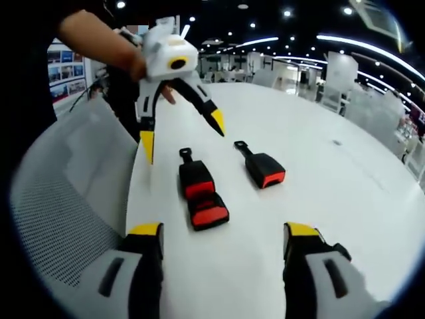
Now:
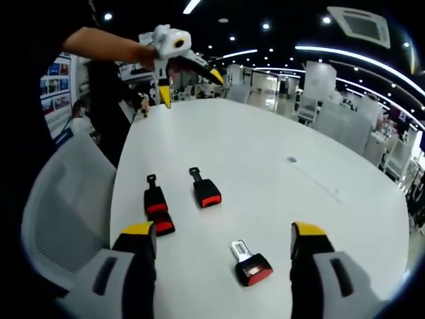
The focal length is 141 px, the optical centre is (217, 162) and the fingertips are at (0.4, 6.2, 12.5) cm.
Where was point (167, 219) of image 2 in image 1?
[218, 203]
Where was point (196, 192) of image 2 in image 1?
[251, 168]
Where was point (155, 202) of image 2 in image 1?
[197, 180]
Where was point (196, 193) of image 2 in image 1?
[252, 170]
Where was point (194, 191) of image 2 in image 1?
[248, 167]
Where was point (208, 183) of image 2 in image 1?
[266, 158]
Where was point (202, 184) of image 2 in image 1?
[258, 157]
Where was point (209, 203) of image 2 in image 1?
[271, 182]
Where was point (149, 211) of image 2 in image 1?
[188, 192]
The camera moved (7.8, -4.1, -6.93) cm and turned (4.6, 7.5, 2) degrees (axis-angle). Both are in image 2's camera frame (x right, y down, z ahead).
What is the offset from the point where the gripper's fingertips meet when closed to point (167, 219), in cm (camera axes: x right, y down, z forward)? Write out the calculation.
Same point in image 1: (218, 203)
Lens distortion: too large to triangulate
Depth ≈ 23.9 cm
Right of the camera ≈ -9.4 cm
Down from the camera ≈ 10.7 cm
From the fingertips = (right, down, depth) - fingertips = (-9.4, 10.7, 23.9) - (0.4, 6.2, 12.5) = (-9.8, 4.5, 11.4) cm
Between the fingers? no
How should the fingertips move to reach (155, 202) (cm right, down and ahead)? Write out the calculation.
Same point in image 1: (197, 180)
Lens distortion: too large to triangulate
Depth ≈ 27.0 cm
Right of the camera ≈ -13.1 cm
Down from the camera ≈ 8.4 cm
From the fingertips = (right, down, depth) - fingertips = (-13.1, 8.4, 27.0) - (0.4, 6.2, 12.5) = (-13.5, 2.2, 14.5) cm
Between the fingers? no
